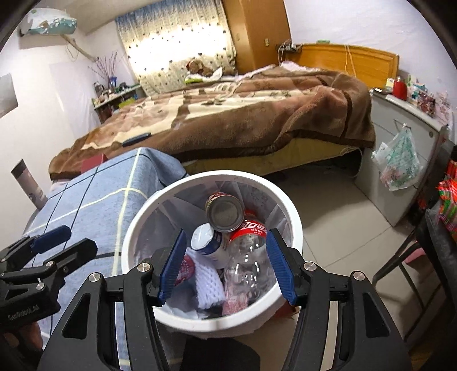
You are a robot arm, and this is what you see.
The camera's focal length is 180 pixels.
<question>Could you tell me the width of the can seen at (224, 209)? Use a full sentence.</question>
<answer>Side to side, the width of the can seen at (224, 209) is about 5.0 centimeters.</answer>
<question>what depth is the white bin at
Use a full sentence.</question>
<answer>The estimated depth of the white bin from the camera is 28.0 centimeters.</answer>
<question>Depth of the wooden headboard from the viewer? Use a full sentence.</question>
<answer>The wooden headboard has a depth from the camera of 110.4 centimeters.</answer>
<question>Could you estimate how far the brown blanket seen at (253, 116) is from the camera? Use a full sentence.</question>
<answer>From the lens, the brown blanket is about 60.7 centimeters away.</answer>
